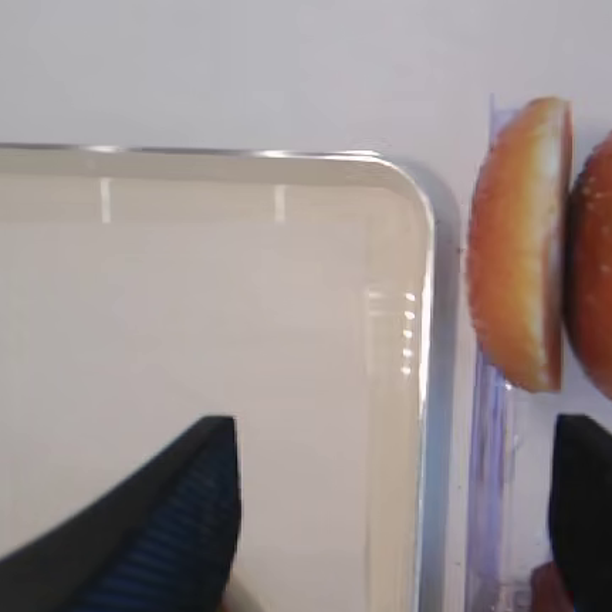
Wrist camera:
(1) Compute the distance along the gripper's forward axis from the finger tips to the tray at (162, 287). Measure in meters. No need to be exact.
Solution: 0.20 m
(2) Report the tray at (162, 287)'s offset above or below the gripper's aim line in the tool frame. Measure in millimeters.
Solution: 36 mm down
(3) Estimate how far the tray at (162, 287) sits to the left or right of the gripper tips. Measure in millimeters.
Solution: 106 mm left
